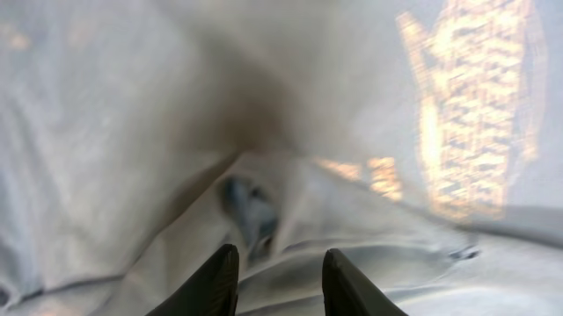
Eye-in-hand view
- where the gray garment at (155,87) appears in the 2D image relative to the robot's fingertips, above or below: Above.
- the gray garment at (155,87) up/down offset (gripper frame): 4 centimetres up.
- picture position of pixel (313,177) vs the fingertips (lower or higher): Higher.
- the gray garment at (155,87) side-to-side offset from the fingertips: 6 centimetres left.
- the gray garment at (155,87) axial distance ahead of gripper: 6 centimetres.
